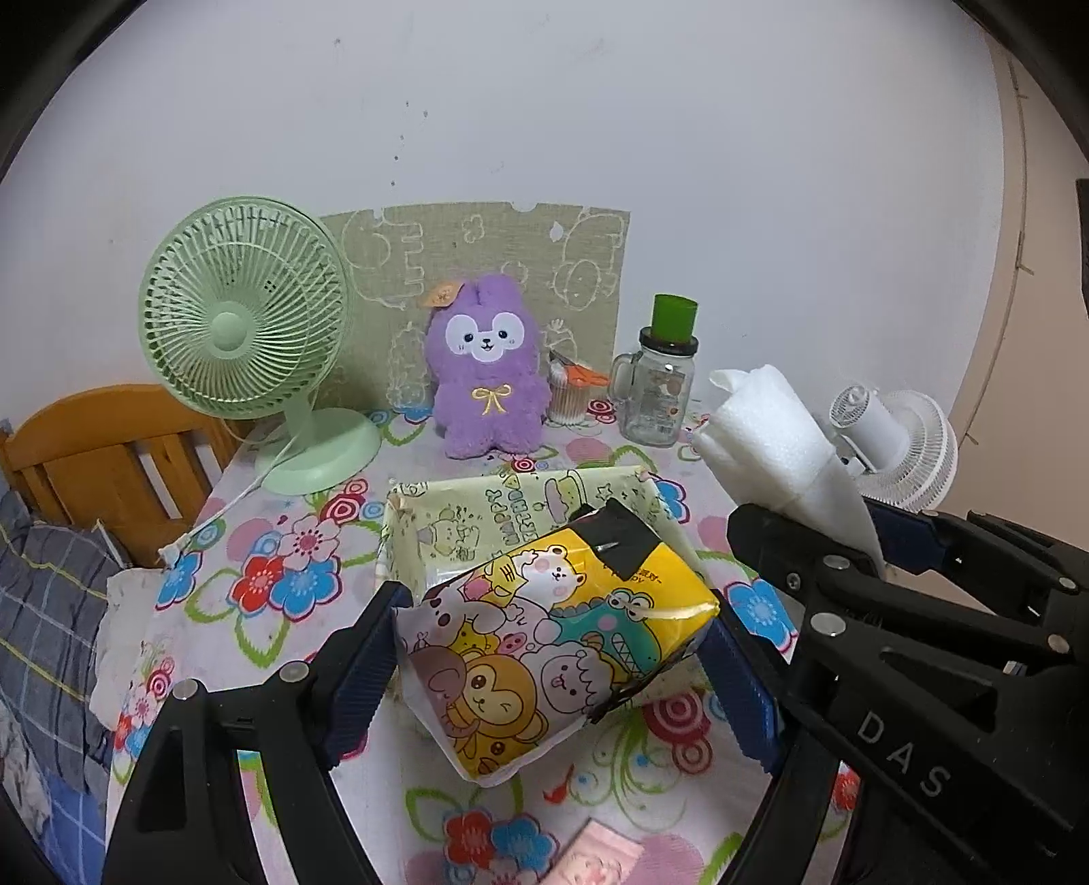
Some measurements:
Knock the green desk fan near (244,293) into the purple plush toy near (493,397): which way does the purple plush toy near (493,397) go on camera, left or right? right
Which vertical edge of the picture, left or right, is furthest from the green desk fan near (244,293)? right
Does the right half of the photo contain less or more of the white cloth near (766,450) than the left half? more
